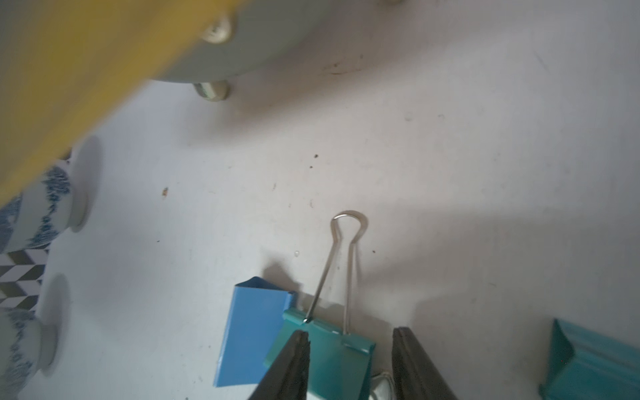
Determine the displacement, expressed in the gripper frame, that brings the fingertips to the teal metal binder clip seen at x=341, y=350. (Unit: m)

Right by 0.001 m; down by 0.012 m; forward by 0.001 m.

